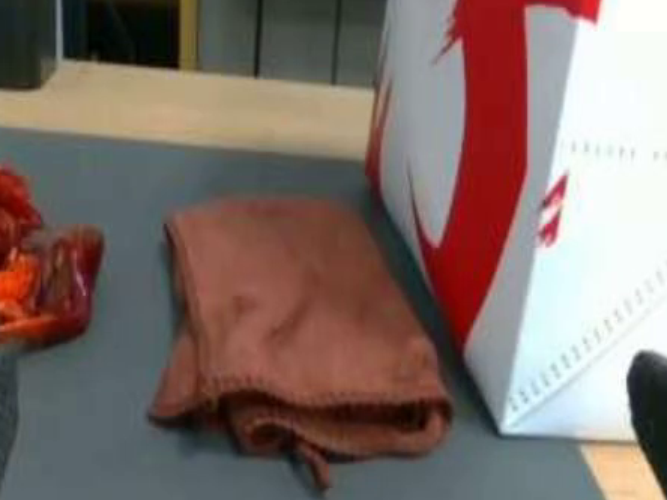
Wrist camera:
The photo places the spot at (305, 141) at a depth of 25.5 inches.
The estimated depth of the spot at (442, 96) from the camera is 15.0 inches.
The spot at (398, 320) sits 14.2 inches from the camera.
